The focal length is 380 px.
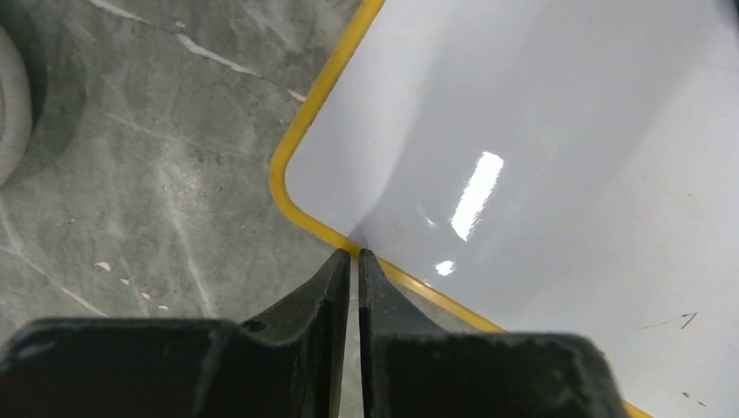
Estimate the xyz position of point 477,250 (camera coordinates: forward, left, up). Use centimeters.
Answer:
(15.4, -4.5, -1.6)

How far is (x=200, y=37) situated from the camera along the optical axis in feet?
0.415

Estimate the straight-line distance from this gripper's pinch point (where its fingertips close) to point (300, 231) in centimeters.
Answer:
2.4

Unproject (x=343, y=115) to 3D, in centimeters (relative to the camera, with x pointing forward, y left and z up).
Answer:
(13.4, 0.9, 3.4)

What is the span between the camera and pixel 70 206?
0.490 feet

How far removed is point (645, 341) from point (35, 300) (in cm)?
27.7

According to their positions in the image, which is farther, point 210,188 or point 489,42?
point 210,188

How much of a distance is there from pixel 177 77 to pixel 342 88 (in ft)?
0.191

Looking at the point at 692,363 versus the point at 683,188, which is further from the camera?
the point at 692,363

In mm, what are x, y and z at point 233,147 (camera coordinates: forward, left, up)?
(141, 50, 24)

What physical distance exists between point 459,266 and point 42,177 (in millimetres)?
170

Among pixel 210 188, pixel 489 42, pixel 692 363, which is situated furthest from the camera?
pixel 692 363

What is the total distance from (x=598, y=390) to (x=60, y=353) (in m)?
0.046

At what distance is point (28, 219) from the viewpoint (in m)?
0.152

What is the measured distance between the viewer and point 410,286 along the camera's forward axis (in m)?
0.160

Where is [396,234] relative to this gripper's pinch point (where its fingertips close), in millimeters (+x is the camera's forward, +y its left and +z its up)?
(2, -17, 8)

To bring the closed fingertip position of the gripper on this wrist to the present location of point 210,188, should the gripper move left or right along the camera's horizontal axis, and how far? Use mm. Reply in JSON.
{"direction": "left", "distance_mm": 56}

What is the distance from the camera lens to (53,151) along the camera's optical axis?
14.1cm

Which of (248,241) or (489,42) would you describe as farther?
(248,241)

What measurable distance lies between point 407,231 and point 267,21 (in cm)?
9.0

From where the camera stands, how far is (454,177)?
0.467ft

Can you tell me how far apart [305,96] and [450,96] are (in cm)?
5.1

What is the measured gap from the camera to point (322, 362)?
0.240ft

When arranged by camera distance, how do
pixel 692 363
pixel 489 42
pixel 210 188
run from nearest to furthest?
pixel 489 42 → pixel 210 188 → pixel 692 363

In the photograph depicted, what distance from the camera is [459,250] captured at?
0.154m

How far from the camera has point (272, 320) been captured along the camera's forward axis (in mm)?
78

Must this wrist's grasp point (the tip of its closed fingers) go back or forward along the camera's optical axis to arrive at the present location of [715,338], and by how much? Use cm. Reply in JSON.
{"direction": "forward", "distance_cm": 2.0}
